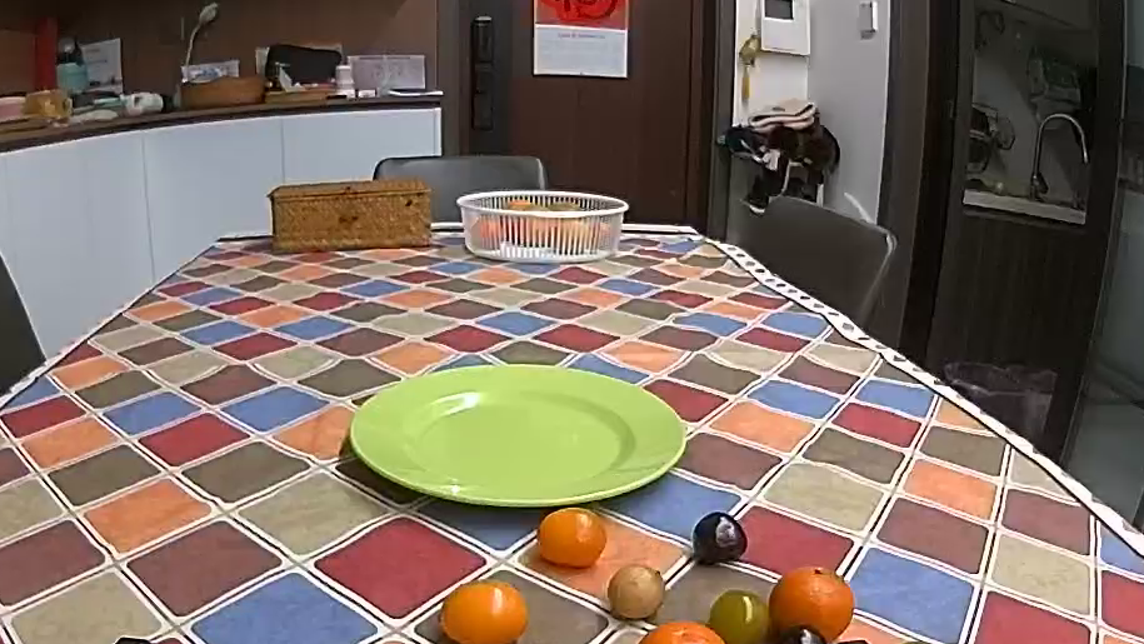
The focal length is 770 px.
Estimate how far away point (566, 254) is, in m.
1.114
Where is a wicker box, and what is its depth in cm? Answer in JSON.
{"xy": [350, 211], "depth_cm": 115.7}
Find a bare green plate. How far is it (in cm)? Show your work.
Position in the image: (516, 435)
Edges: (349, 429), (685, 443)
Size in the image = √((685 - 349)² + (443 - 429)²) = 336 px
True size ≈ 21.9 cm
Distance = focal length × true size / size in the image = 770 × 21.9 / 336 = 50.2 cm
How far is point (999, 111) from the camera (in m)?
2.297
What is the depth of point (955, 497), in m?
0.452
